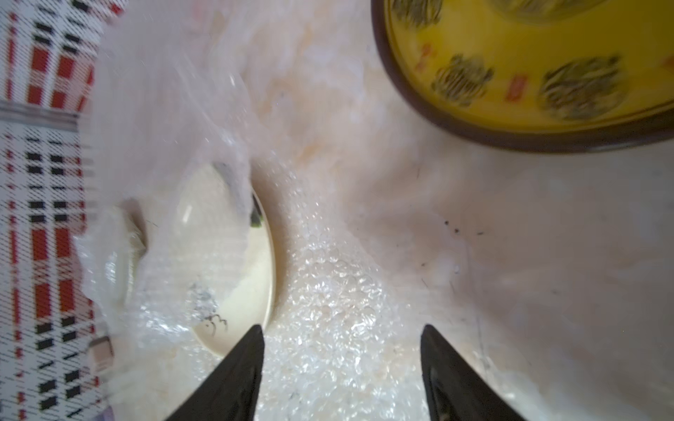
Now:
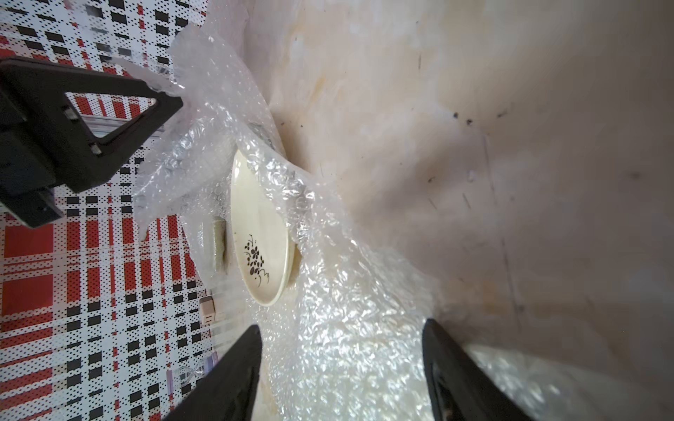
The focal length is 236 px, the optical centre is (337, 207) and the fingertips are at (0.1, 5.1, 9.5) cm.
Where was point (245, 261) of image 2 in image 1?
[189, 305]
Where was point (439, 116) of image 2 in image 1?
[433, 219]
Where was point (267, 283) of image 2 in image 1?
[224, 332]
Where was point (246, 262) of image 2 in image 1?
[190, 306]
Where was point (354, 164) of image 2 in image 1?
[350, 234]
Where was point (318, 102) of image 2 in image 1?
[309, 165]
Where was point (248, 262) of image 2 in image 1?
[195, 306]
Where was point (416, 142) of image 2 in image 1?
[412, 232]
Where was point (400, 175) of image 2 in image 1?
[396, 254]
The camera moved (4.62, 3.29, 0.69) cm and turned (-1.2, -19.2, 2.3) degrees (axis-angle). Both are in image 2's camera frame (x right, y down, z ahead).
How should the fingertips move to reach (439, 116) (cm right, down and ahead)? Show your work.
In image 1: (433, 219)
Lens distortion: small
Corrected for the turn = (433, 219) rotated by (1.2, 19.2, -2.3) degrees = (545, 210)
Parallax in x = 545 - 439 = 106 px
Pixels from centre = 545 - 337 = 208 px
Depth = (focal length * move right - pixels from centre * move ahead) / parallax = (236 * 4.62 - 208 * 0.69) / 106 = (1090.32 - 143.52) / 106 = 946.8 / 106 = 8.9 cm
Right of the camera: about 3.9 cm
Down from the camera: about -3.2 cm
Offset = (right, down, depth) - fingertips = (3.9, -3.2, 8.9) - (0.1, 5.1, 9.5) = (3.8, -8.3, -0.6) cm
Between the fingers? no
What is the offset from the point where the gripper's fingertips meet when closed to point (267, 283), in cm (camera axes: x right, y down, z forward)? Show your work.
In image 1: (224, 332)
Lens distortion: small
Corrected for the turn = (224, 332) rotated by (1.2, 19.2, -2.3) degrees = (316, 317)
Parallax in x = 316 - 267 = 49 px
Pixels from centre = 316 - 337 = -21 px
Depth = (focal length * move right - pixels from centre * move ahead) / parallax = (236 * 4.62 - (-21) * 0.69) / 49 = (1090.32 - (-14.49)) / 49 = 1104.81 / 49 = 22.5 cm
Right of the camera: about -6.7 cm
Down from the camera: about 6.8 cm
Offset = (right, down, depth) - fingertips = (-6.7, 6.8, 22.5) - (0.1, 5.1, 9.5) = (-6.8, 1.7, 13.0) cm
Between the fingers? no
